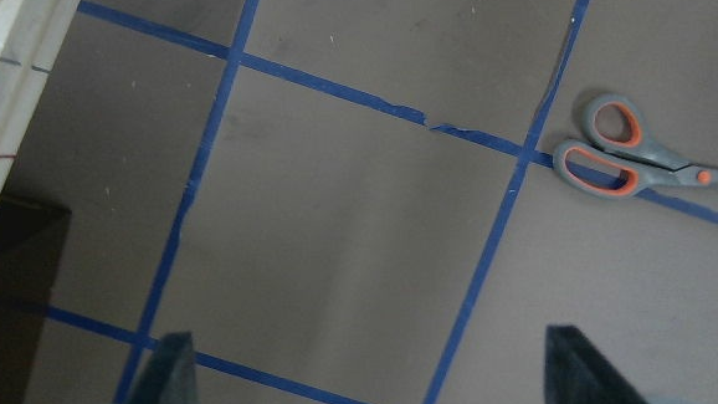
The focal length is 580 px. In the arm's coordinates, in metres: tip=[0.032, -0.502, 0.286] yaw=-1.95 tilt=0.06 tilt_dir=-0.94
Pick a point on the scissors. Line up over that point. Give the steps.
Scissors: at (645, 164)
Where the gripper would land: (329, 188)
Gap right in the picture ≈ 0.244 m
Gap up in the picture ≈ 0.013 m
Picture right, in the arm's axes = (cos(yaw), sin(yaw)) = (cos(-1.95), sin(-1.95)) = (-0.370, -0.929)
Picture up, in the arm's axes = (-sin(yaw), cos(yaw)) = (0.929, -0.370)
Move = gap right × picture right + gap up × picture up = 0.244 × (-0.370, -0.929) + 0.013 × (0.929, -0.370) = (-0.078, -0.231) m
Goal = tip + move = (0.032, -0.502) + (-0.078, -0.231) = (-0.046, -0.733) m
Distance to move = √((-0.078)² + (-0.231)²) = 0.244 m
Lined up before the move (within 0.02 m)? 0.244 ≥ 0.02, so no
